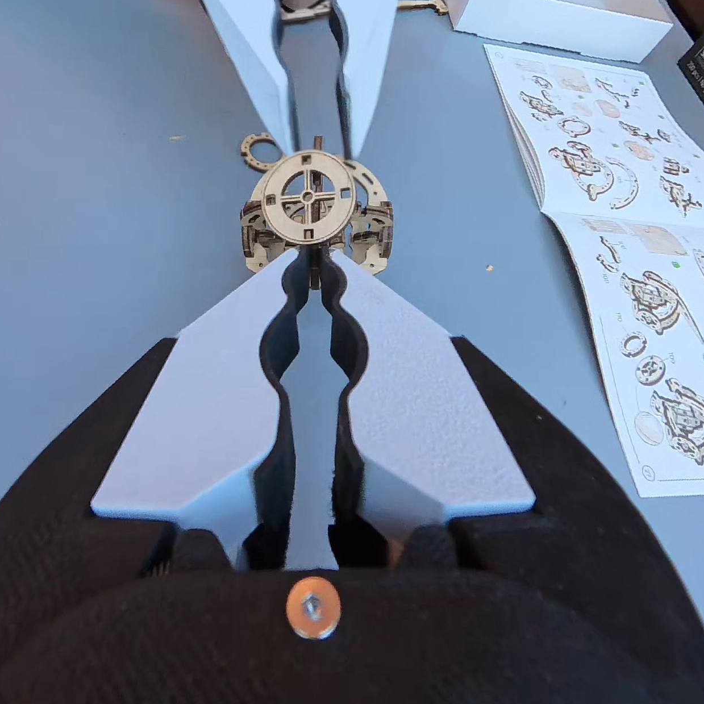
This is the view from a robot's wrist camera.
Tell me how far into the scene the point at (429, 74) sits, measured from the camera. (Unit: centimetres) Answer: 28.6cm
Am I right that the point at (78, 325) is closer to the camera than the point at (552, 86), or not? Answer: yes
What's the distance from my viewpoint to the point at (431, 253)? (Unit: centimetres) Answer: 23.2cm
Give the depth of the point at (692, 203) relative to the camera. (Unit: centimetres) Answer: 29.2cm
